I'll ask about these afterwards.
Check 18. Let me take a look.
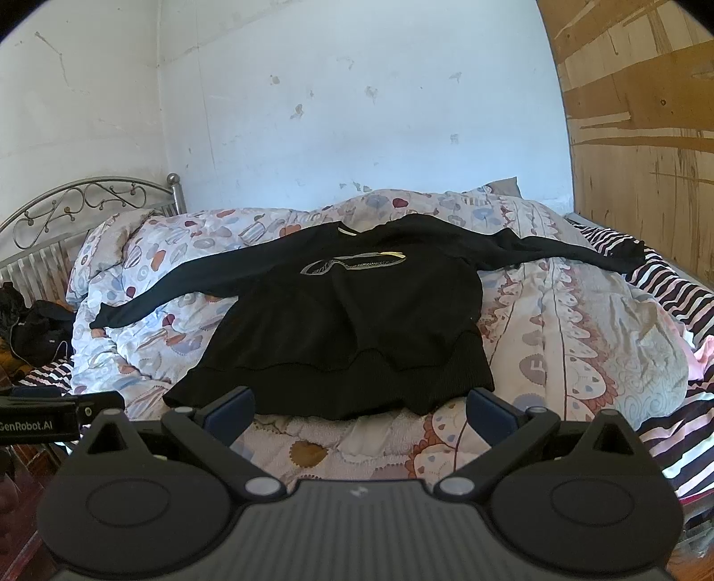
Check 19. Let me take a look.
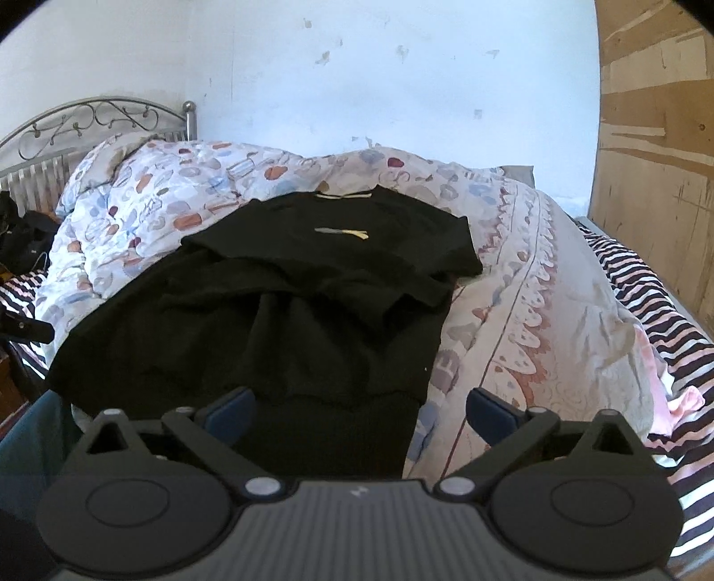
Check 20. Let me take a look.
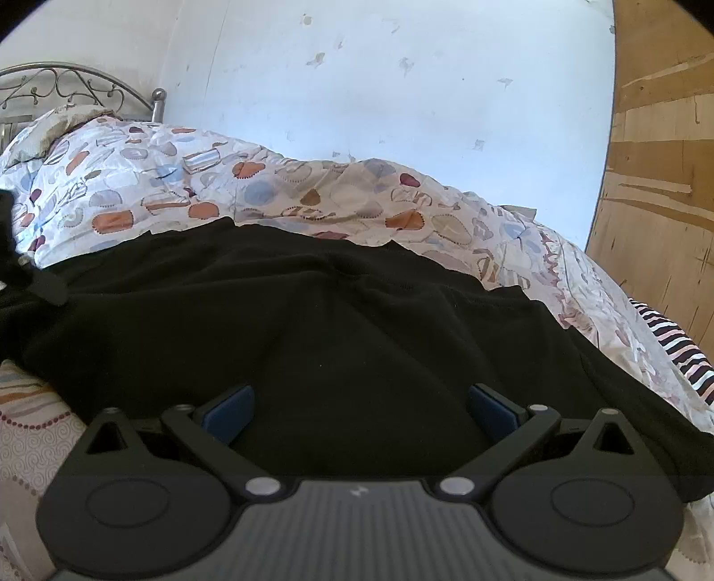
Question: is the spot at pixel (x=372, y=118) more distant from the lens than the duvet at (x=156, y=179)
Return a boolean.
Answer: true

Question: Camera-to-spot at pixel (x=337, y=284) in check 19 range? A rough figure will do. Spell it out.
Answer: three hundred twenty-six millimetres

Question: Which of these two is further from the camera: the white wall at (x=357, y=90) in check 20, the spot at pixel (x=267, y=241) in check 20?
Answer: the white wall at (x=357, y=90) in check 20

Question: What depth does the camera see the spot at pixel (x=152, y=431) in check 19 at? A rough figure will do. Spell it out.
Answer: seventy-four millimetres

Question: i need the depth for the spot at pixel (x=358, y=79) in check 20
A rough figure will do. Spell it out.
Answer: one thousand two hundred twenty-two millimetres

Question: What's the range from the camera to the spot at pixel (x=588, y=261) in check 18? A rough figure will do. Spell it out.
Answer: five hundred forty-three millimetres

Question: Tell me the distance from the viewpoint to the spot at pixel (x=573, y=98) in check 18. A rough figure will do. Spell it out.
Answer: one thousand seventy-six millimetres

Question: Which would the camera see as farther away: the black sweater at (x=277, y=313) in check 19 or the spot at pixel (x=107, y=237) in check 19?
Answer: the spot at pixel (x=107, y=237) in check 19

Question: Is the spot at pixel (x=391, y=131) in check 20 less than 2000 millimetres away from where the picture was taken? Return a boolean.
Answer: true

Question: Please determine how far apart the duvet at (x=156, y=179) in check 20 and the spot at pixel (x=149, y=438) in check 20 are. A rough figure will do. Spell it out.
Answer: five hundred sixty-four millimetres

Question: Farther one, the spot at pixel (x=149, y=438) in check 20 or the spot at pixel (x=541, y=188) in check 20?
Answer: the spot at pixel (x=541, y=188) in check 20

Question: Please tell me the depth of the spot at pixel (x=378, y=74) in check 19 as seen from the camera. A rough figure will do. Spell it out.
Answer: one thousand three hundred thirty-nine millimetres

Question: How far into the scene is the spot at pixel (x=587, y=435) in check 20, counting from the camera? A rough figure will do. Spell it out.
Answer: sixty-seven millimetres

